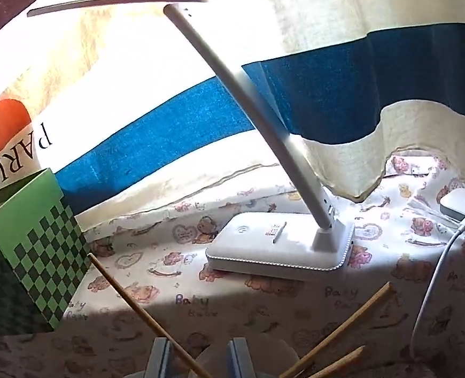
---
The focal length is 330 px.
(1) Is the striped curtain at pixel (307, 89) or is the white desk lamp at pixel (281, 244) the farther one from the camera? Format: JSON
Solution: {"value": "white desk lamp"}
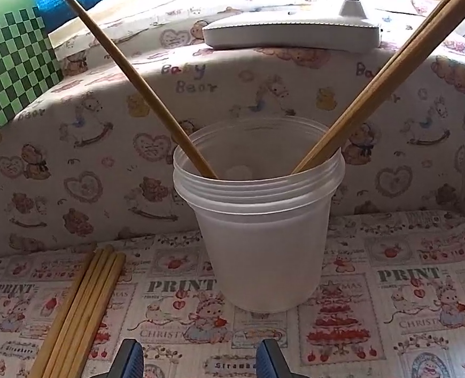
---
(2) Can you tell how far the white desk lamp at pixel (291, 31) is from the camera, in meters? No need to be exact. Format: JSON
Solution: {"value_m": 0.20}
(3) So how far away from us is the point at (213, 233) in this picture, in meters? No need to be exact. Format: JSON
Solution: {"value_m": 0.18}
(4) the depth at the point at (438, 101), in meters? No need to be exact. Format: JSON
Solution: {"value_m": 0.22}
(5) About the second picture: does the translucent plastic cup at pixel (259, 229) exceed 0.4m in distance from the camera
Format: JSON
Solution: {"value": false}
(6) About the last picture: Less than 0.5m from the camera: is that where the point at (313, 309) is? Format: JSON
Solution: {"value": true}
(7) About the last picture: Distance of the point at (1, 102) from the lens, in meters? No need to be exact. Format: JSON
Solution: {"value_m": 0.21}
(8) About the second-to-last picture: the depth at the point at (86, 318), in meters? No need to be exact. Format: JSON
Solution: {"value_m": 0.29}
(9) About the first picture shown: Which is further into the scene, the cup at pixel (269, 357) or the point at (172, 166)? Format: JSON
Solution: {"value": "point at (172, 166)"}
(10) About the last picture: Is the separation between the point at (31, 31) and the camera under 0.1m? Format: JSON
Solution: {"value": false}
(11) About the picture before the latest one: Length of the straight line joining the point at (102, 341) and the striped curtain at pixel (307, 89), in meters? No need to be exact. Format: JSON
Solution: {"value_m": 0.30}
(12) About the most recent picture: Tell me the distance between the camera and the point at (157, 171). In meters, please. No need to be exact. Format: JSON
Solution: {"value_m": 0.26}
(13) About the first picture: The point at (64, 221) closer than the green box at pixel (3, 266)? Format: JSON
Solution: {"value": false}
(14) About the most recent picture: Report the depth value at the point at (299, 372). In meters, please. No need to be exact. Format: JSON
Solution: {"value_m": 0.16}
